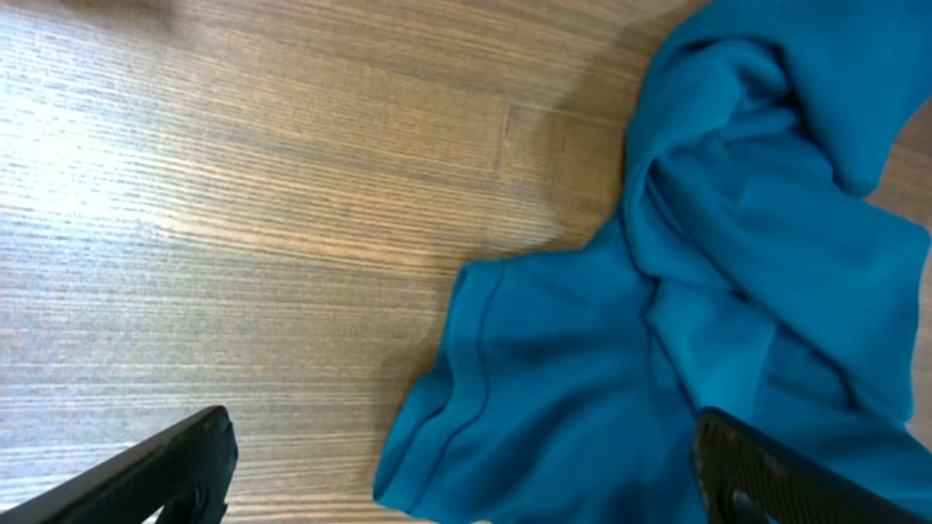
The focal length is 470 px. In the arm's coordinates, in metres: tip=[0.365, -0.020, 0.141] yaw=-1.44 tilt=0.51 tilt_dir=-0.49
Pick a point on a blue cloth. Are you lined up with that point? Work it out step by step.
Blue cloth: at (733, 300)
Going straight down, the gripper lands at: (370, 312)
Offset right in the image ≈ 0.212 m
Offset up in the image ≈ 0.003 m
Image right, in the arm's axes = (cos(yaw), sin(yaw)) = (cos(-1.44), sin(-1.44)) = (0.130, -0.991)
Image up, in the arm's axes = (-sin(yaw), cos(yaw)) = (0.991, 0.130)
Move = offset right · image right + offset up · image up = 0.212 · (0.130, -0.991) + 0.003 · (0.991, 0.130) = (0.031, -0.210) m
Goal = tip + move = (0.365, -0.020) + (0.031, -0.210) = (0.396, -0.230) m
Length of the move = √(0.031² + (-0.210)²) = 0.212 m
Lined up (within 0.02 m)? 0.212 ≥ 0.02, so no
